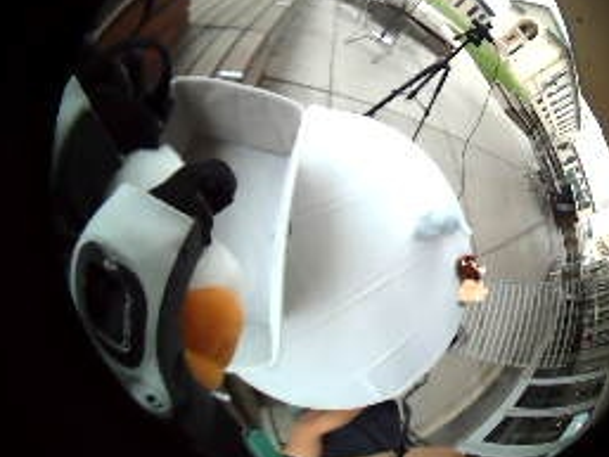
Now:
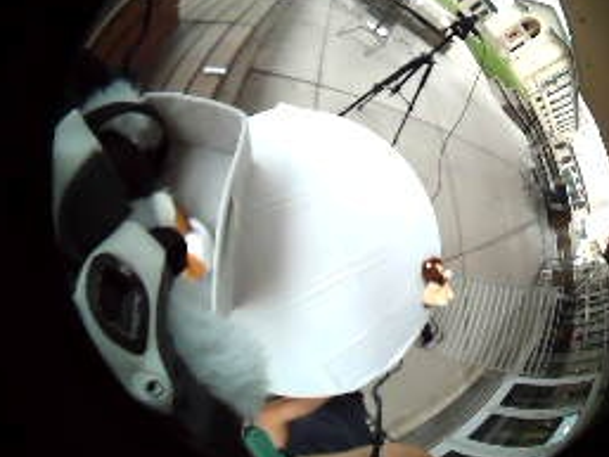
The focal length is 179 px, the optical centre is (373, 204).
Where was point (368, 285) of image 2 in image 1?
[412, 284]
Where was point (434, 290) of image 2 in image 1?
[470, 287]
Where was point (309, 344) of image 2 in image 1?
[357, 349]
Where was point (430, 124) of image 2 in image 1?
[438, 129]
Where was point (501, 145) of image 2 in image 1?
[506, 148]
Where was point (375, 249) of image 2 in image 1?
[416, 248]
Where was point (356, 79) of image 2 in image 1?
[367, 86]
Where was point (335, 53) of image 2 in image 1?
[344, 61]
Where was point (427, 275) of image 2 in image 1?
[462, 273]
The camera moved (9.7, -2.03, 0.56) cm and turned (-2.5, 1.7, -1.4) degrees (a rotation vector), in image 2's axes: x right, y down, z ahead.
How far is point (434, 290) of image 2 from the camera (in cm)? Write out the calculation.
Same point in image 1: (470, 287)
Lens distortion: too large to triangulate
Depth ≈ 52.3 cm
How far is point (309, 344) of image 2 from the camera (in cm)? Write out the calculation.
Same point in image 1: (357, 349)
Lens distortion: too large to triangulate
Depth ≈ 33.5 cm
